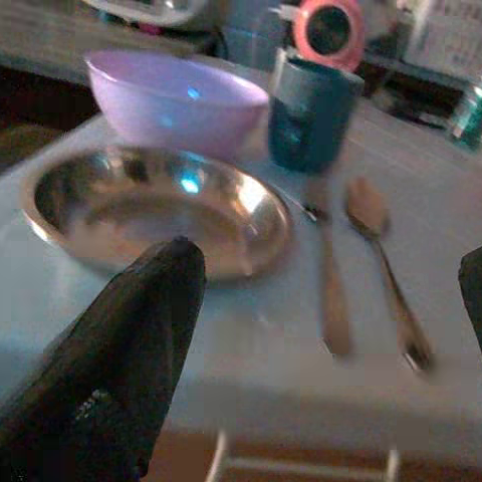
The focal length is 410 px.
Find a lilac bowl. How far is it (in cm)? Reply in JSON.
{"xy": [165, 100], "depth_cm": 27.0}
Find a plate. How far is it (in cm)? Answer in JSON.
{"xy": [106, 203], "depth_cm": 24.3}
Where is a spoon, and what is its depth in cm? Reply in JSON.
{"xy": [368, 213], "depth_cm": 32.1}
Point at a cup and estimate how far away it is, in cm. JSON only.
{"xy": [314, 95], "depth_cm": 33.1}
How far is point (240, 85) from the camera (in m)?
0.388
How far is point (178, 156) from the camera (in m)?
0.276
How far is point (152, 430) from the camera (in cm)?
7.2
